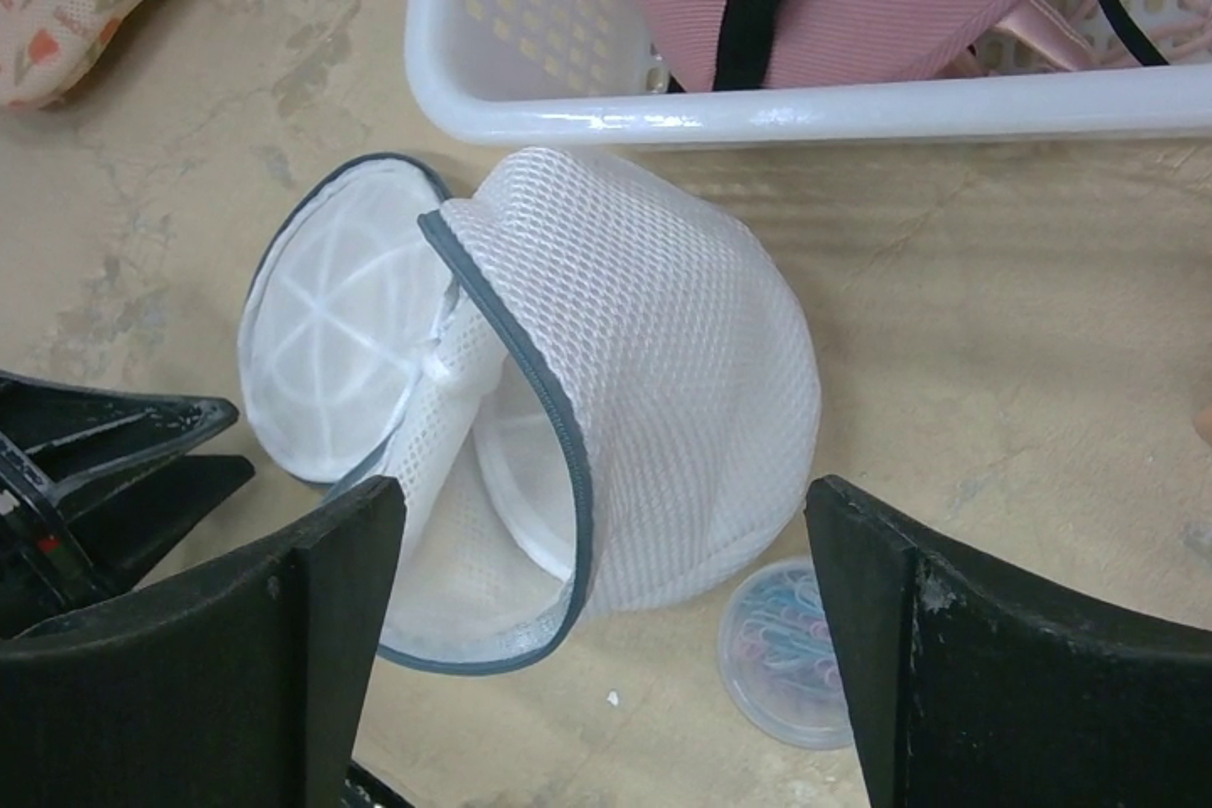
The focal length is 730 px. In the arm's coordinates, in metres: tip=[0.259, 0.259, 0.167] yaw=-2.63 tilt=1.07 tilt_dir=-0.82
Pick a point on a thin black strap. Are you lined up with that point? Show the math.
Thin black strap: at (733, 63)
Where the gripper would land, going straight down: (717, 496)
Error right in the picture ≈ 0.007 m
Error up in the picture ≈ 0.152 m
Picture right, in the arm's axes = (cos(yaw), sin(yaw)) = (cos(-2.63), sin(-2.63)) = (-0.872, -0.490)
Picture up, in the arm's axes = (-sin(yaw), cos(yaw)) = (0.490, -0.872)
Move = error right × picture right + error up × picture up = 0.007 × (-0.872, -0.490) + 0.152 × (0.490, -0.872) = (0.068, -0.136) m
Goal = tip + move = (0.259, 0.259) + (0.068, -0.136) = (0.327, 0.123) m
Distance to move = √(0.068² + (-0.136)²) = 0.152 m
Lined up (within 0.02 m)? 0.152 ≥ 0.02, so no
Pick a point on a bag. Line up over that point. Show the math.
Bag: at (584, 413)
Where the gripper would land, going straight down: (717, 496)
Error right in the picture ≈ -0.019 m
Error up in the picture ≈ 0.021 m
Picture right, in the arm's axes = (cos(yaw), sin(yaw)) = (cos(-2.63), sin(-2.63)) = (-0.872, -0.490)
Picture up, in the arm's axes = (-sin(yaw), cos(yaw)) = (0.490, -0.872)
Move = error right × picture right + error up × picture up = -0.019 × (-0.872, -0.490) + 0.021 × (0.490, -0.872) = (0.027, -0.009) m
Goal = tip + move = (0.259, 0.259) + (0.027, -0.009) = (0.286, 0.250) m
Distance to move = √(0.027² + (-0.009)²) = 0.028 m
Already lined up (within 0.02 m)? 0.028 ≥ 0.02, so no
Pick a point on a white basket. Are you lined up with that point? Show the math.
White basket: at (536, 71)
Where the gripper would land, going straight down: (717, 496)
Error right in the picture ≈ -0.064 m
Error up in the picture ≈ 0.158 m
Picture right, in the arm's axes = (cos(yaw), sin(yaw)) = (cos(-2.63), sin(-2.63)) = (-0.872, -0.490)
Picture up, in the arm's axes = (-sin(yaw), cos(yaw)) = (0.490, -0.872)
Move = error right × picture right + error up × picture up = -0.064 × (-0.872, -0.490) + 0.158 × (0.490, -0.872) = (0.133, -0.106) m
Goal = tip + move = (0.259, 0.259) + (0.133, -0.106) = (0.392, 0.153) m
Distance to move = √(0.133² + (-0.106)²) = 0.170 m
Lined up (within 0.02 m)? 0.170 ≥ 0.02, so no
